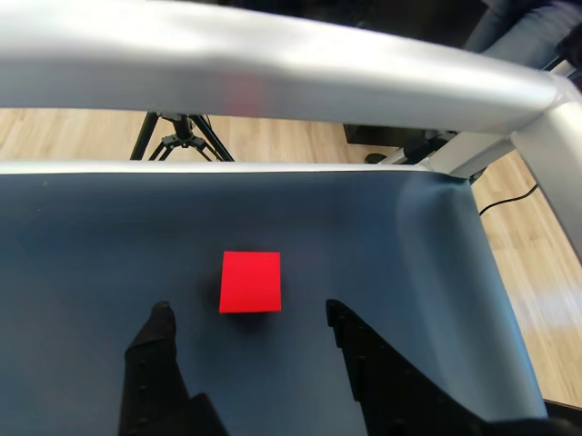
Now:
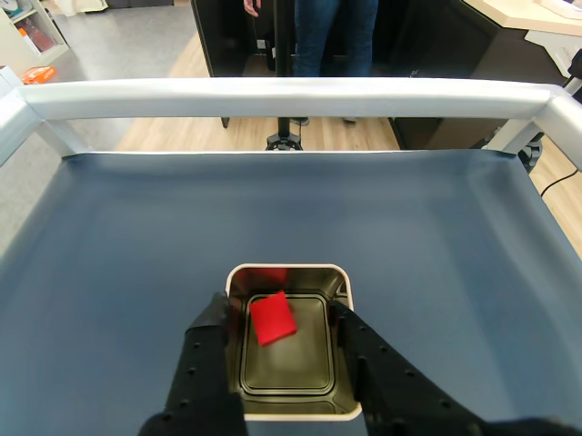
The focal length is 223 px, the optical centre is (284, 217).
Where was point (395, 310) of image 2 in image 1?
out of view
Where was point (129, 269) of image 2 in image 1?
out of view
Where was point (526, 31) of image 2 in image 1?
out of view
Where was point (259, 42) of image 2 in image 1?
out of view
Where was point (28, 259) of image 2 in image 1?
out of view
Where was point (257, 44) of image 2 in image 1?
out of view
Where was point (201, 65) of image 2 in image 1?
out of view
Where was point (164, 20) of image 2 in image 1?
out of view
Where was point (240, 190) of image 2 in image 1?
out of view
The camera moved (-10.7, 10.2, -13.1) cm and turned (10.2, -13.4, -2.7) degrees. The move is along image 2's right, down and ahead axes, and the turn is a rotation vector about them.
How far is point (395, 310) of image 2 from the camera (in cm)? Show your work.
In image 1: out of view, so can't triangulate
Depth ~ 22.3 cm
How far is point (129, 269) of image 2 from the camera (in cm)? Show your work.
In image 1: out of view, so can't triangulate
Depth ~ 23.8 cm
